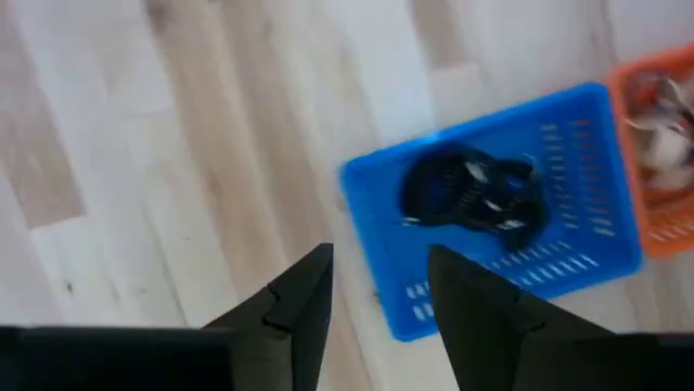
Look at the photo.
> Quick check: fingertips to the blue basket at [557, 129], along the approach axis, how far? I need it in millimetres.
134 millimetres in the pointing direction.
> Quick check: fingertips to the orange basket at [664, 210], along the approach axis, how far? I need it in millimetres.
126 millimetres in the pointing direction.
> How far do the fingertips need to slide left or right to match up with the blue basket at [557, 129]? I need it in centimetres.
Probably 12.6 centimetres to the right.
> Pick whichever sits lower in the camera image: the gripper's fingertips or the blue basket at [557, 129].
In the camera image, the gripper's fingertips appear lower than the blue basket at [557, 129].
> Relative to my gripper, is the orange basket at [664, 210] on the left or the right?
I'm going with right.
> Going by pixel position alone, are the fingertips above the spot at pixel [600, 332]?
Yes.
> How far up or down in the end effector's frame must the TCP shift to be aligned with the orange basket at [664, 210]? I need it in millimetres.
It's 36 millimetres down in the gripper's frame.
